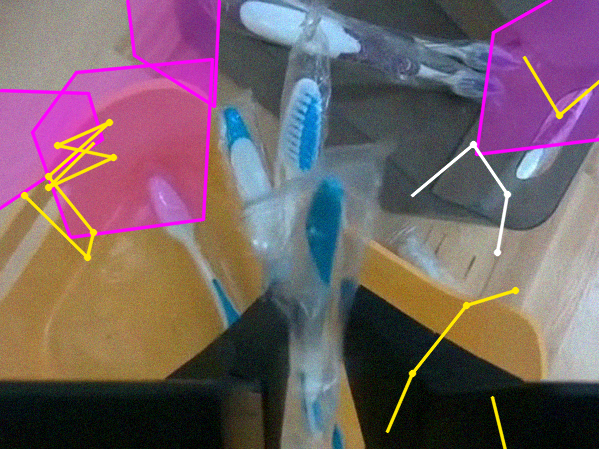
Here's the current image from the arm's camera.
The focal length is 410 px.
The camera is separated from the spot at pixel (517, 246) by 0.27 metres.
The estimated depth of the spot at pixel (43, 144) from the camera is 0.18 metres.
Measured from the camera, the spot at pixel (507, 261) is 0.27 metres away.
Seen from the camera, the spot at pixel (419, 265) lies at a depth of 0.23 metres.
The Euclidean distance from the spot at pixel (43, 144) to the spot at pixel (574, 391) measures 0.21 metres.
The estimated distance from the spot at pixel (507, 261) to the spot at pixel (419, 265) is 0.07 metres.
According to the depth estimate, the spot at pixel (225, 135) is 0.14 metres from the camera.
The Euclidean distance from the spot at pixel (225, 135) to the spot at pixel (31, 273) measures 0.08 metres.
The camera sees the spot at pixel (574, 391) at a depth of 0.04 metres.
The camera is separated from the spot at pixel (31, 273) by 0.14 metres.
